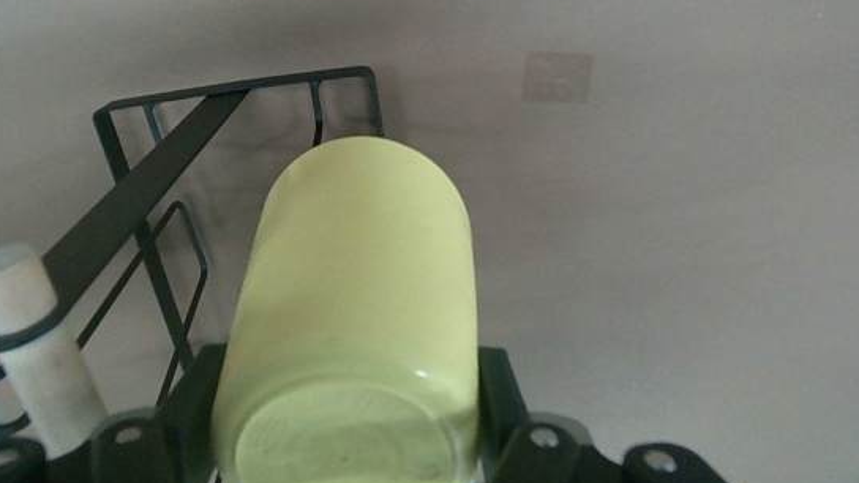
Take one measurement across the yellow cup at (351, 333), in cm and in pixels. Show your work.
Real size ≈ 5.4 cm
Edge pixels: (232, 333), (476, 333)
Apparent size = 476 − 232 = 244 px
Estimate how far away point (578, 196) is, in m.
0.30
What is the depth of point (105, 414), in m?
0.14
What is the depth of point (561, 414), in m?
0.35
